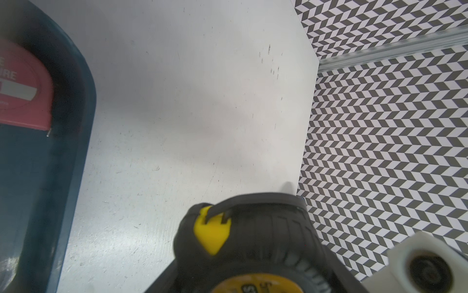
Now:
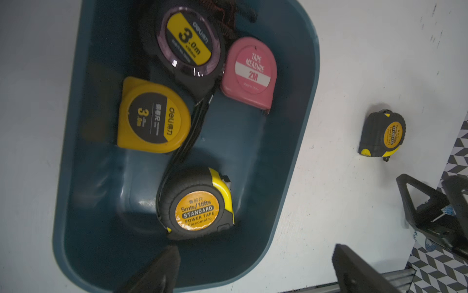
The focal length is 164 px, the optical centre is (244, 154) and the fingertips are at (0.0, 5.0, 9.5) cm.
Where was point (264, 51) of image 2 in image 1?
[14, 52]
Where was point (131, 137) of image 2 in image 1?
out of view
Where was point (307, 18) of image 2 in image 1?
[48, 21]
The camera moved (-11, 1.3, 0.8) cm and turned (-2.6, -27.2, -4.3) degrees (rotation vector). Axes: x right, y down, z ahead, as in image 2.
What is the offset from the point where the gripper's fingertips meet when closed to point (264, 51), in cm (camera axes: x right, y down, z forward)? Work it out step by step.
Match in image 1: (14, 52)
Lens distortion: small
Corrected for the turn = (14, 52) rotated by (2.6, 27.2, 4.3) degrees = (162, 70)
Shift in x = 162 - 264 = -102 px
Pixels from centre = 162 - 244 = -82 px
Depth = (focal length × move right - pixels from centre × move ahead) / shift = (164 × (-11) - (-82) × 0.8) / (-102) = (-1804 - (-65.6)) / (-102) = -1738.4 / (-102) = 17.0 cm
Right of the camera ≈ 2.0 cm
Down from the camera ≈ -10.1 cm
From the fingertips = (right, down, depth) - fingertips = (2.0, -10.1, 17.0) - (0.0, 5.0, 9.5) = (2.0, -15.1, 7.5) cm
Would closing now pinch that exact spot? no
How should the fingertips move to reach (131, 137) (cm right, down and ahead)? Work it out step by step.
Match in image 1: out of view, so can't triangulate
Estimated depth ≈ 13.9 cm
Right of the camera = (x - centre x) × depth / focal length = (131 - 244) × 13.9 / 164 = -9.6 cm
Down from the camera = (y - centre y) × depth / focal length = (137 - 154) × 13.9 / 164 = -1.4 cm
From the fingertips = (right, down, depth) - fingertips = (-9.6, -1.4, 13.9) - (0.0, 5.0, 9.5) = (-9.6, -6.4, 4.4) cm
Would closing now pinch that exact spot? no
